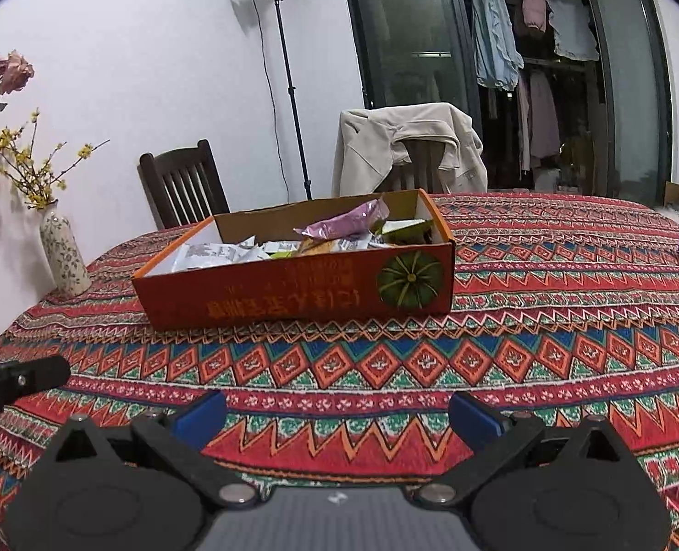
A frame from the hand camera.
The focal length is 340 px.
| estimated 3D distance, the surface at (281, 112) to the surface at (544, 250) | 171 cm |
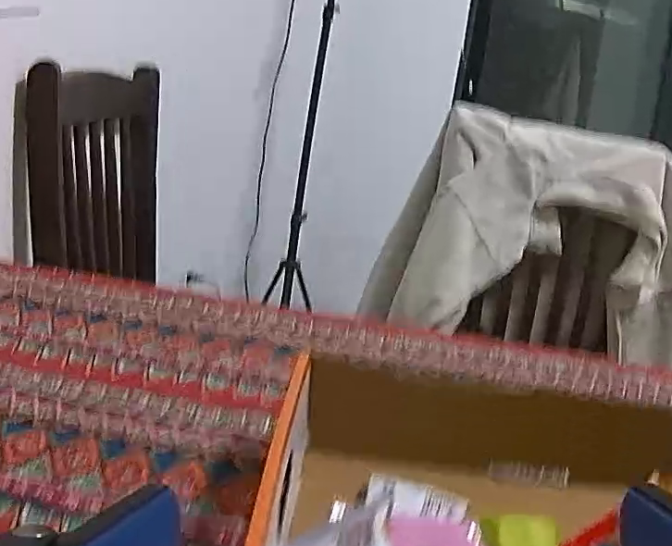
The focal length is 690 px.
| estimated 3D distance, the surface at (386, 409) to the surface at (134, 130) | 85 cm |
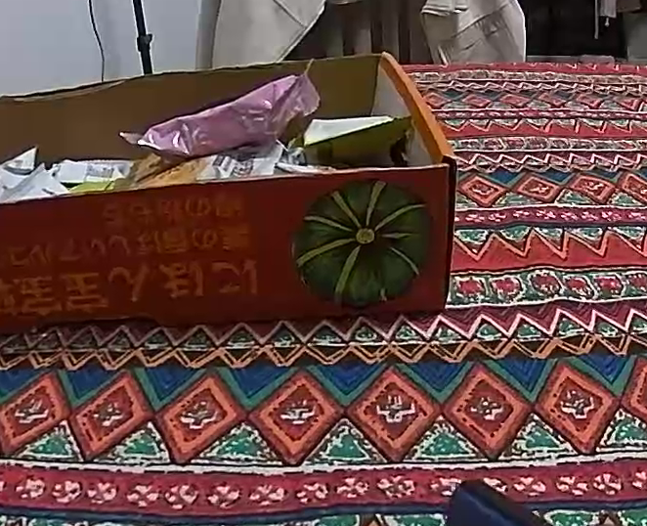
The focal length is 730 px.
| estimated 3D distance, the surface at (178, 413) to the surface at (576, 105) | 49 cm |
